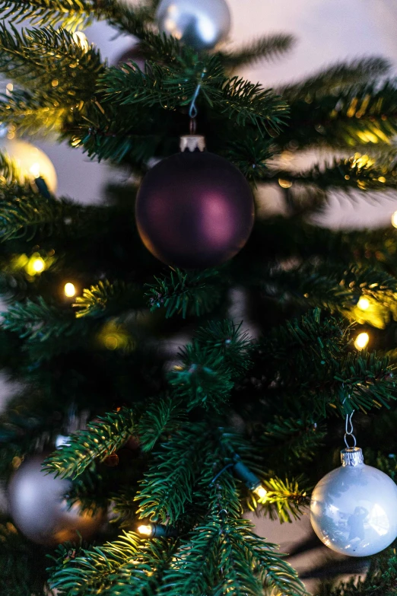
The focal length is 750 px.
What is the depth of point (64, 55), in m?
0.391
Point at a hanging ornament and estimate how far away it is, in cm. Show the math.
Location: (194, 208)
Edge pixels: (194, 135), (194, 267)
Apparent span = 267 − 135 = 132 px
True span ≈ 6.6 cm
Distance from the camera = focal length × true span ÷ apparent span = 750 × 6.6 ÷ 132 = 37.5 cm
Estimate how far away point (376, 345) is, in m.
0.442
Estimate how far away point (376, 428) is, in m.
0.410
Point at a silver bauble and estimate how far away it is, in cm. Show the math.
Location: (46, 507)
Edge pixels: (14, 475), (87, 538)
Apparent span = √((87 − 14)² + (538 − 475)²) = 96 px
True span ≈ 5.4 cm
Distance from the camera = focal length × true span ÷ apparent span = 750 × 5.4 ÷ 96 = 42.2 cm
